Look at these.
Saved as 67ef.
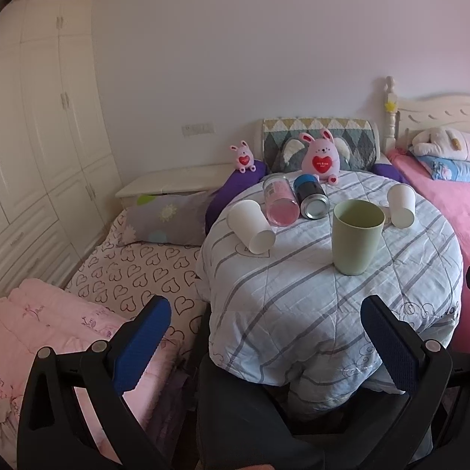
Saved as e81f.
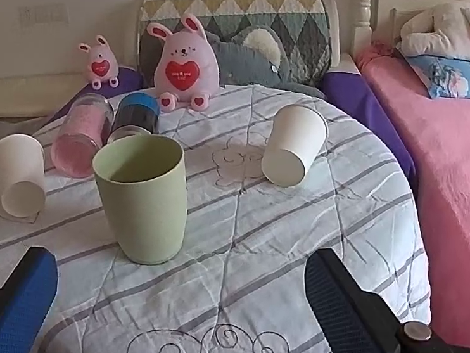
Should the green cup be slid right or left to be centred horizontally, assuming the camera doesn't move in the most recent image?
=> Right.
